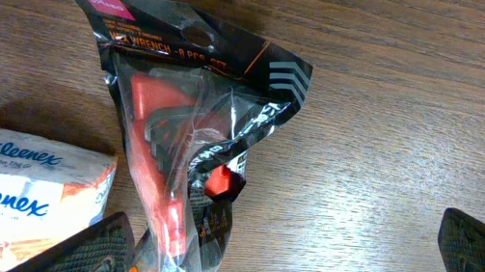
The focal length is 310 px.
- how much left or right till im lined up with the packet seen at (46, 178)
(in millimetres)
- 88 mm to the left
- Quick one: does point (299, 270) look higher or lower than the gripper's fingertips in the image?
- lower
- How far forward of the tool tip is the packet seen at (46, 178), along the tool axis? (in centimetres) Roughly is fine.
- 2 cm
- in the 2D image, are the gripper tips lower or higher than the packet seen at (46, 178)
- lower
